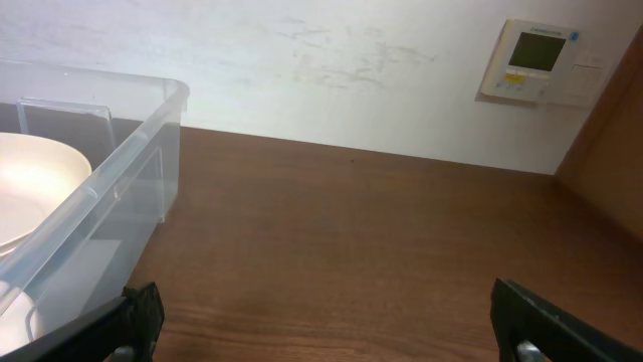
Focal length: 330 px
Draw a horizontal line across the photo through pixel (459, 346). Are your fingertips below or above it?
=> above
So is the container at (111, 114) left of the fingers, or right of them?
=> left
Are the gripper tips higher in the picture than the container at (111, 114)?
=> no
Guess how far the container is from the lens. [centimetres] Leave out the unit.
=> 37.4
